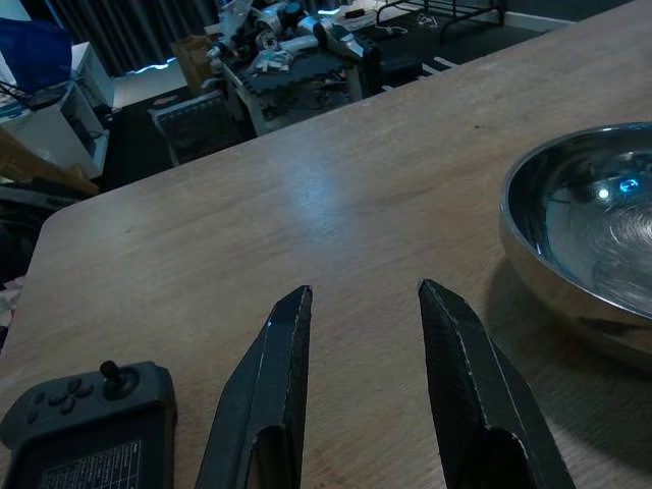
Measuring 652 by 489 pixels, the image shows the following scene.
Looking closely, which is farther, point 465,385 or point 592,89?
point 592,89

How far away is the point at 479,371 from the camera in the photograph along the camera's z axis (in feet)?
0.239

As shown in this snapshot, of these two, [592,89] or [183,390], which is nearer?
[183,390]

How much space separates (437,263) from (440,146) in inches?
6.24

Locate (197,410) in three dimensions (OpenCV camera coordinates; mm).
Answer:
(-71, 88, 221)

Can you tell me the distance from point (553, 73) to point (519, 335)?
1.202 ft

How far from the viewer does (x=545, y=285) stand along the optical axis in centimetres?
17.8

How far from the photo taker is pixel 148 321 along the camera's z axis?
0.286 meters

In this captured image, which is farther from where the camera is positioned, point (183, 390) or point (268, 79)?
point (268, 79)

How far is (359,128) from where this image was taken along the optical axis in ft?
1.479

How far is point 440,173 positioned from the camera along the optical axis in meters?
0.344

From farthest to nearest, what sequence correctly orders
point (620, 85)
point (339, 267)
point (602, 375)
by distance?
point (620, 85)
point (339, 267)
point (602, 375)

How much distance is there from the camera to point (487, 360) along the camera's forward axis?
7.5 cm

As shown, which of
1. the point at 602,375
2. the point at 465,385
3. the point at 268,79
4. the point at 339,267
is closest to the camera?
the point at 465,385

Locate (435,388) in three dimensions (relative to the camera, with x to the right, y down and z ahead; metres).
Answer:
(0.023, 0.031, 0.090)

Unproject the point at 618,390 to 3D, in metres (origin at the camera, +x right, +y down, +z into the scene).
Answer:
(0.125, 0.064, 0.181)

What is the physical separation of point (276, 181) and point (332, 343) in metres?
0.211

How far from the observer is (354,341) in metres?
0.230

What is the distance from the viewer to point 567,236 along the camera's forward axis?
233 mm

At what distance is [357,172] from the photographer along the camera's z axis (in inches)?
14.89

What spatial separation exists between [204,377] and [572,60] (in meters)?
0.506

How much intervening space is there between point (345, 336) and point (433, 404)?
144mm

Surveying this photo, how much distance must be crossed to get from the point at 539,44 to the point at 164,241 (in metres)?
0.520
